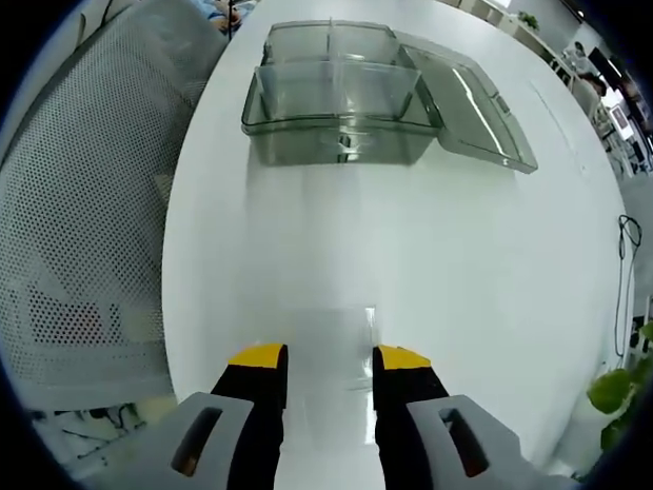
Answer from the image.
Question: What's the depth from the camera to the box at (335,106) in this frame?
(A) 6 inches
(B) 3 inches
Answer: (A)

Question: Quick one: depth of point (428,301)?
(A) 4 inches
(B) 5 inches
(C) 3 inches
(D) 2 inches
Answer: (B)

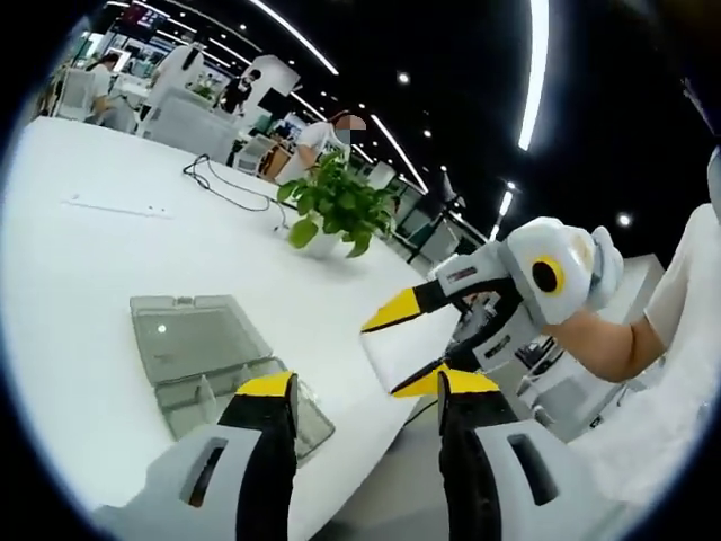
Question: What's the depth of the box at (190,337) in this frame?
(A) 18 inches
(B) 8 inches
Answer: (B)

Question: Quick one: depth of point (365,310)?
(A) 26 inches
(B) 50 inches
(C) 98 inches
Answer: (A)

